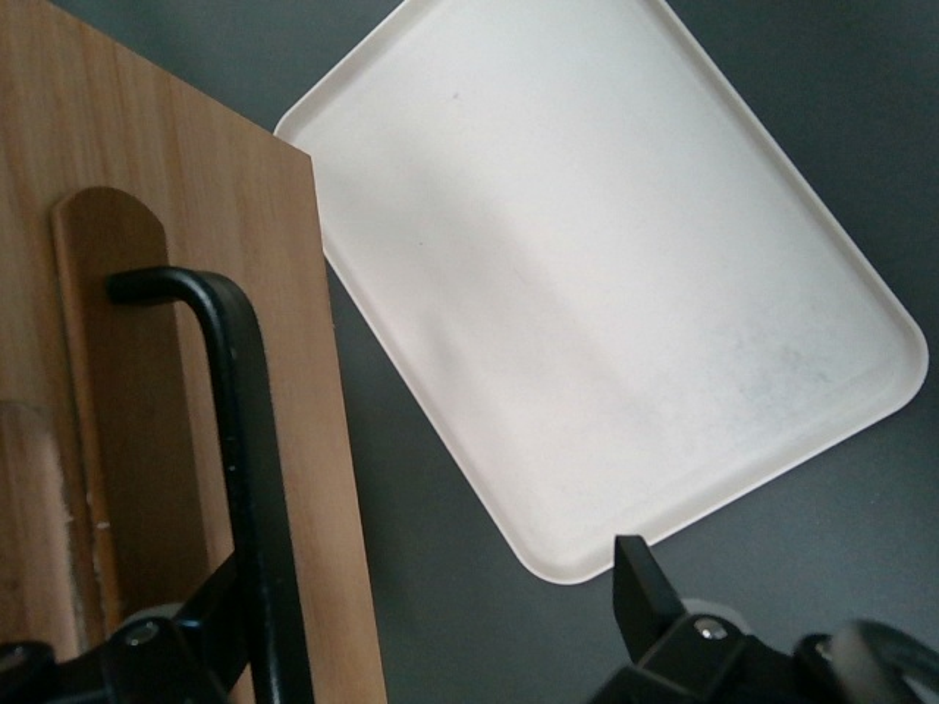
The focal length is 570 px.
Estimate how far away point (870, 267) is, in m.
0.31
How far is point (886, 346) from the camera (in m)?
0.31
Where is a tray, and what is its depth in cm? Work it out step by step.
Location: (618, 301)
Opposite edges: (397, 366), (767, 132)
Apparent size = √((767 - 397)² + (366 - 132)²) = 438 px
Real size ≈ 27.0 cm
Depth = focal length · real size / apparent size = 570 · 27.0 / 438 = 35.1 cm
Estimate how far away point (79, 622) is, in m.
0.12
